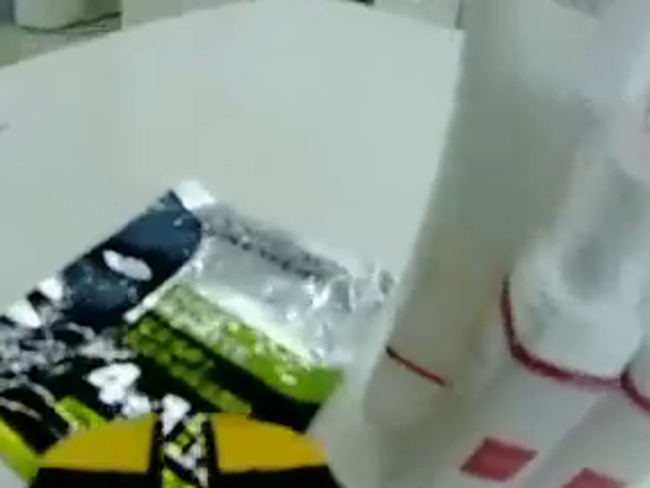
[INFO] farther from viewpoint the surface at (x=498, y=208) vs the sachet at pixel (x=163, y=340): the sachet at pixel (x=163, y=340)
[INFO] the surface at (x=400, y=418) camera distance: 14.7 cm
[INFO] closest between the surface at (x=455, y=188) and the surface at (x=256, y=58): the surface at (x=455, y=188)
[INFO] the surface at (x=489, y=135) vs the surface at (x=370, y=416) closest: the surface at (x=489, y=135)
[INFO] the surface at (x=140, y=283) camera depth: 18.2 cm
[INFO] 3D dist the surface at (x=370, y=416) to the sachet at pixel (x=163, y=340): 7.9 cm
